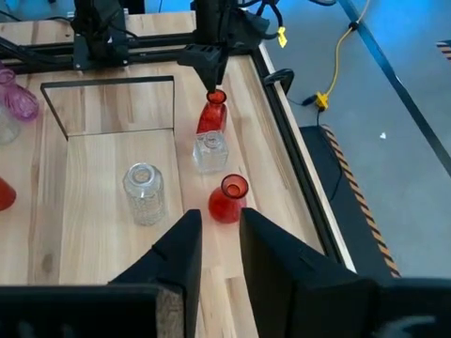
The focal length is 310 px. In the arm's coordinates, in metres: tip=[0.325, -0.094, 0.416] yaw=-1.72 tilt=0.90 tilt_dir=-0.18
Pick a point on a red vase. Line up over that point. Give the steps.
Red vase: at (228, 196)
Where the gripper would land: (186, 321)
Gap right in the image ≈ 0.060 m
Gap up in the image ≈ 0.166 m
Image right, in the arm's axes = (cos(yaw), sin(yaw)) = (cos(-1.72), sin(-1.72)) = (-0.149, -0.989)
Image up, in the arm's axes = (-sin(yaw), cos(yaw)) = (0.989, -0.149)
Move = gap right · image right + gap up · image up = 0.060 · (-0.149, -0.989) + 0.166 · (0.989, -0.149) = (0.155, -0.084) m
New position = tip + move = (0.325, -0.094) + (0.155, -0.084) = (0.480, -0.178) m
Distance to move = √(0.155² + (-0.084)²) = 0.176 m
Lined up to begin with (within 0.02 m)? 0.176 ≥ 0.02, so no
